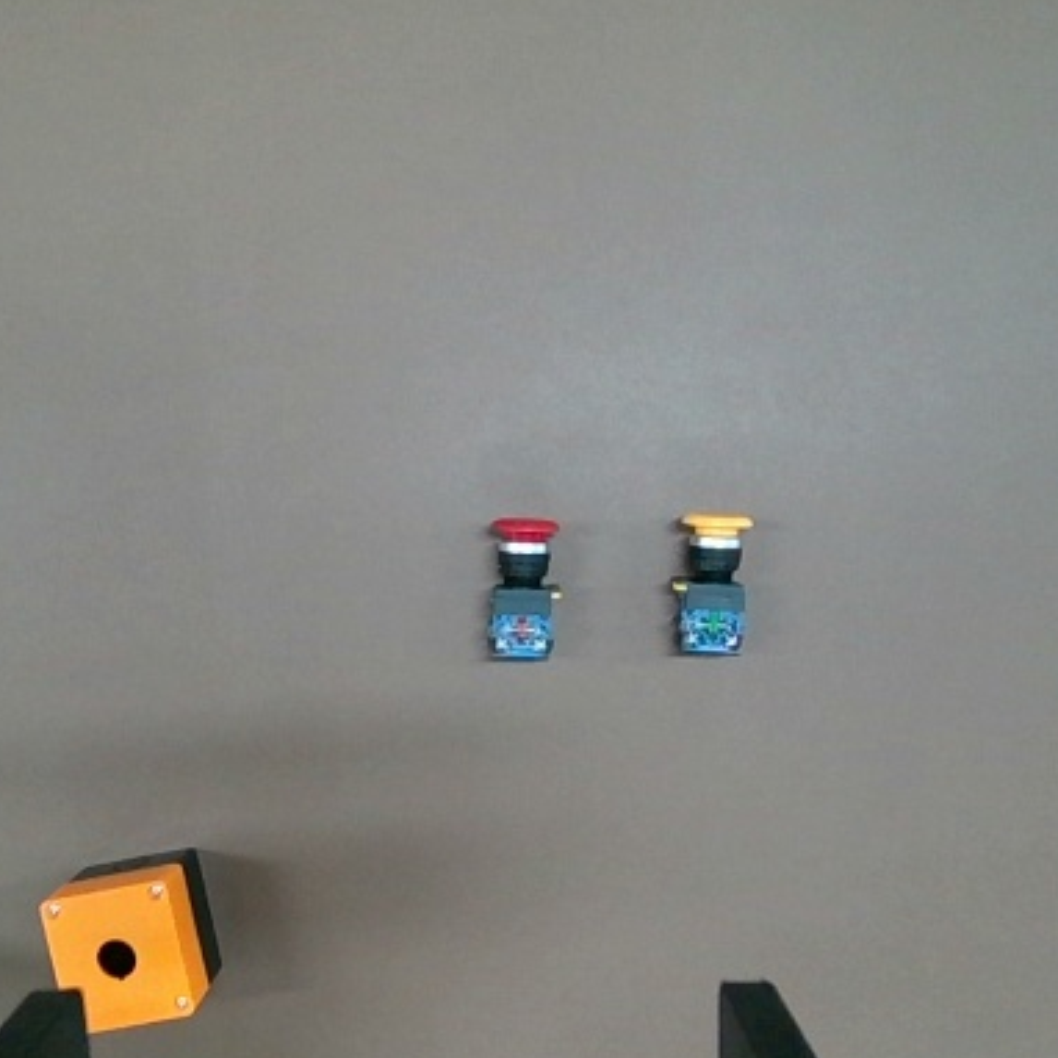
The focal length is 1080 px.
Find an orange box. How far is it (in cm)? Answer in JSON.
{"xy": [126, 929], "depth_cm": 58.2}
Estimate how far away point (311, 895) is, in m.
0.642
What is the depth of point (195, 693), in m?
0.632
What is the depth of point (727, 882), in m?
0.635
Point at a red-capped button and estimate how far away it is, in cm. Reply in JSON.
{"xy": [513, 527], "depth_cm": 59.2}
